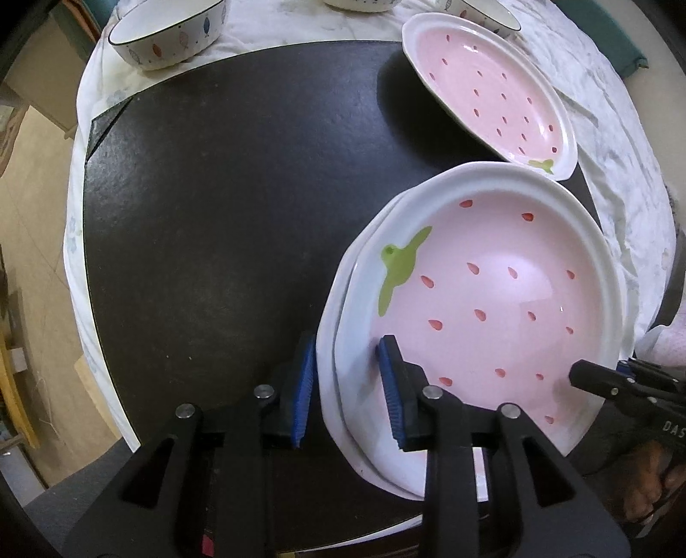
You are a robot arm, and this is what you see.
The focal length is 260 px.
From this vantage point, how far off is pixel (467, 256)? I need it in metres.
It's about 0.133m away.
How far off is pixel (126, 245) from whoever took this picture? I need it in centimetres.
Estimated at 12.2cm.
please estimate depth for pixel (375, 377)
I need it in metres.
Close to 0.112m.
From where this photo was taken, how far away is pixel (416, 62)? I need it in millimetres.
Looks like 129mm.
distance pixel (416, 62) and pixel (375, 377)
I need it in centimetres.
Roughly 19.1cm.
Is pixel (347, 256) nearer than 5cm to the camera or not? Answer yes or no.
no
